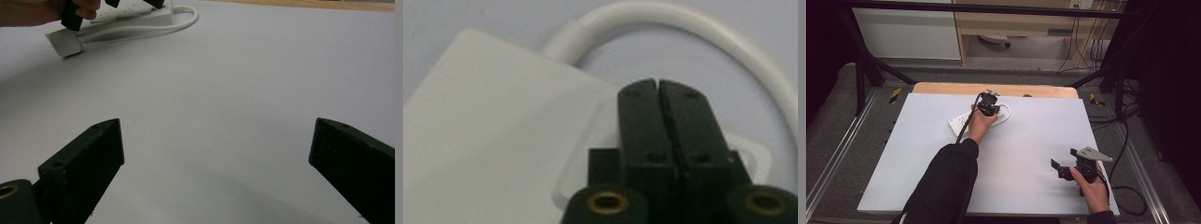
Comparing the point at (703, 165) and the point at (555, 206), the more distant object is the point at (555, 206).
Between the point at (518, 85) and the point at (751, 149), the greater distance from the camera belongs to the point at (518, 85).
The camera's distance to the point at (531, 195) comes out to 10.8cm.
The distance from the camera to the point at (483, 140) is 11.4cm.
Relative to the camera, the point at (424, 152) sits at a depth of 11.3cm.
